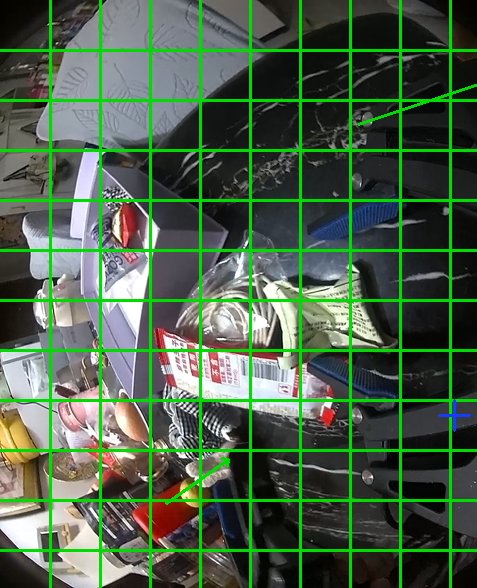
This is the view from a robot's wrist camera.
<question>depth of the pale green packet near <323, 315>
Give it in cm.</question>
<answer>I'd estimate 11.8 cm.</answer>
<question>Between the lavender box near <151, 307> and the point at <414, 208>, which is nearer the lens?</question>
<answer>The point at <414, 208> is closer.</answer>
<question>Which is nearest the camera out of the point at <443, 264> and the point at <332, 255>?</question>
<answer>The point at <443, 264> is closer.</answer>
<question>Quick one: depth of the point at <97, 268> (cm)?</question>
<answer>Estimated at 31.0 cm.</answer>
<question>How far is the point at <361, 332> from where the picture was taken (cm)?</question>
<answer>About 10.9 cm.</answer>
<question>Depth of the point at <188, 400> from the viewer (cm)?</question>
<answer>That's 17.6 cm.</answer>
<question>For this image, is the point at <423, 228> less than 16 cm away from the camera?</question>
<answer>yes</answer>
